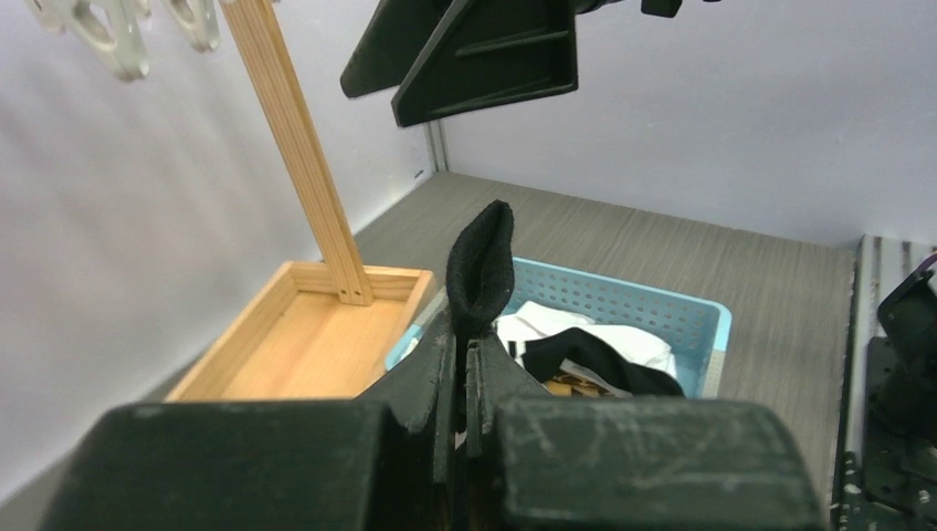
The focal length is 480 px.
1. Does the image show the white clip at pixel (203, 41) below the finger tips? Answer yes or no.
No.
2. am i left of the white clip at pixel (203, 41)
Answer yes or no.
no
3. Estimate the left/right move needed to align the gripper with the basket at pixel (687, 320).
Measured left/right from the fingertips, the basket at pixel (687, 320) sits 23.5 cm right.
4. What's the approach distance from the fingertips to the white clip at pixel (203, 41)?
The forward distance from the fingertips along the tool axis to the white clip at pixel (203, 41) is 12.9 cm.
